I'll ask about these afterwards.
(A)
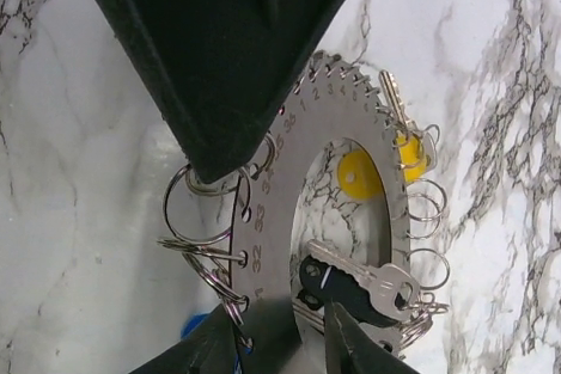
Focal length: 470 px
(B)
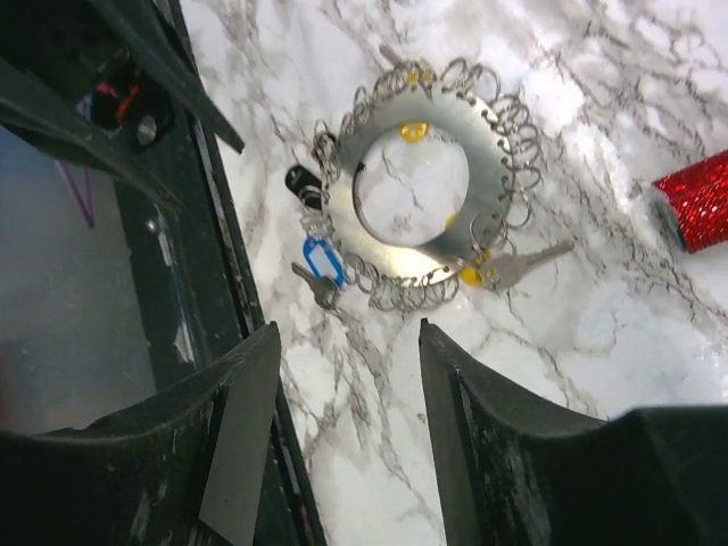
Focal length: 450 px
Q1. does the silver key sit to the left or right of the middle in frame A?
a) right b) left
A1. a)

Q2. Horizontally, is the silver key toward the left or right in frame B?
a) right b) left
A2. a)

